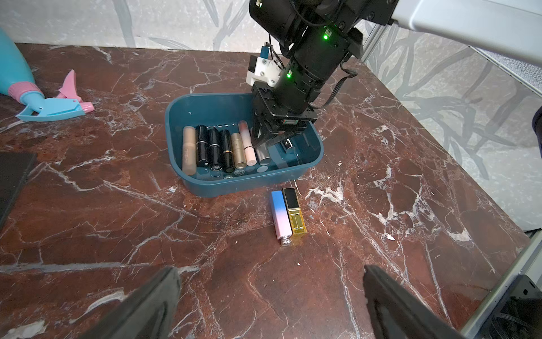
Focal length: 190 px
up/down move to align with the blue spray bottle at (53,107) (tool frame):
0.035 m up
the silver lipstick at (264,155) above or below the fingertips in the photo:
above
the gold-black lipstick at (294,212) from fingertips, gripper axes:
0.039 m right / 0.107 m down / 0.180 m forward
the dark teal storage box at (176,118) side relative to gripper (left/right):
left
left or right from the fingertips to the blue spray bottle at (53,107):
left
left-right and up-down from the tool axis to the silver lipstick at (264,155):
0.010 m left / 0.050 m down
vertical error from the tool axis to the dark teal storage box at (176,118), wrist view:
0.016 m up
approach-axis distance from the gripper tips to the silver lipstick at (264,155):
0.261 m
